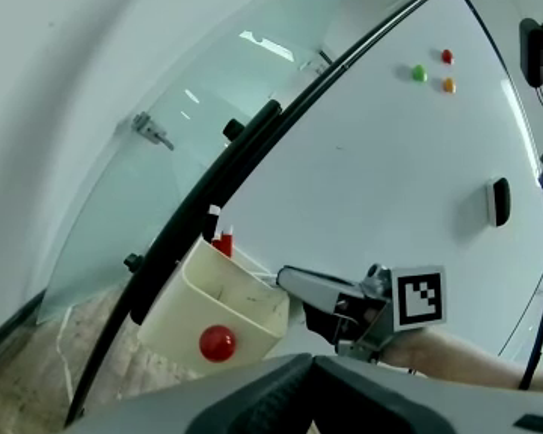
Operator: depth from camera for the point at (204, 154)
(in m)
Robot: Depth: 1.144 meters.
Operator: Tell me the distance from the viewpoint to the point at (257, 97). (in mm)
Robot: Estimated at 1230 millimeters.
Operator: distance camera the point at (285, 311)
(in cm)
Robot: The point at (285, 311) sits about 24.0 centimeters away.
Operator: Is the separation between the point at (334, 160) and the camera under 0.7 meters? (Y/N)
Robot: Y
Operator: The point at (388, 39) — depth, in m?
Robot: 0.280 meters.
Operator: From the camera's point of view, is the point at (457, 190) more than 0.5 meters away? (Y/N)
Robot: N
